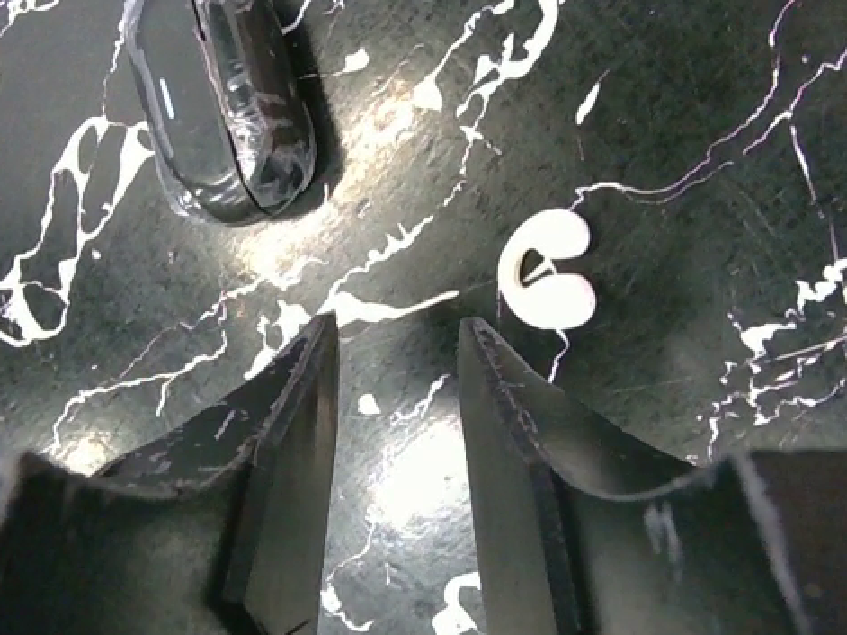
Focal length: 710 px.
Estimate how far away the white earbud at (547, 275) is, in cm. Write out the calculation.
True size ≈ 2.8 cm
Opposite edges: (547, 211), (547, 328)
Size in the image = 328 - 211 = 117 px
Distance from the camera = focal length · true size / size in the image = 710 · 2.8 / 117 = 17.0 cm
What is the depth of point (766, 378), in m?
0.16
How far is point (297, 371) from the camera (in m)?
0.11
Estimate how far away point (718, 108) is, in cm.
16.2
